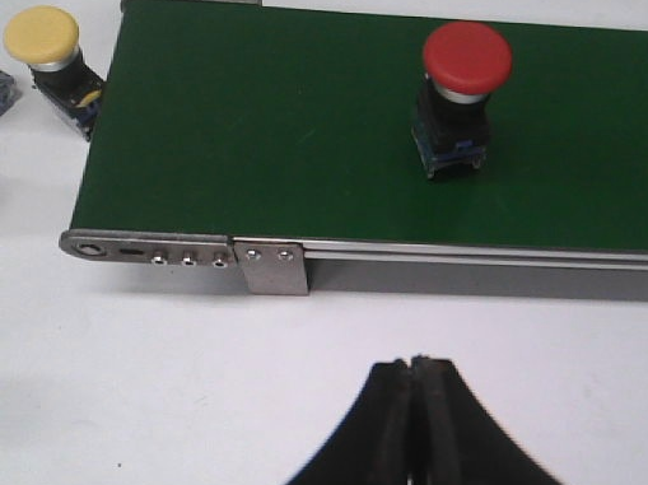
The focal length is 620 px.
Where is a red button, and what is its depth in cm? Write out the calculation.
Position in the image: (467, 57)
Endpoints: (424, 58), (511, 58)
Apparent size = 511 - 424 = 87 px
True size: about 3.8 cm
Depth = focal length * true size / apparent size = 620 * 3.8 / 87 = 27.1 cm
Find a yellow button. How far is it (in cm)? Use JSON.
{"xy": [41, 36], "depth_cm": 33.4}
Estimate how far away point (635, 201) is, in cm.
33.1
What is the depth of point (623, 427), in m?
0.351
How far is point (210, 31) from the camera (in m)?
0.353
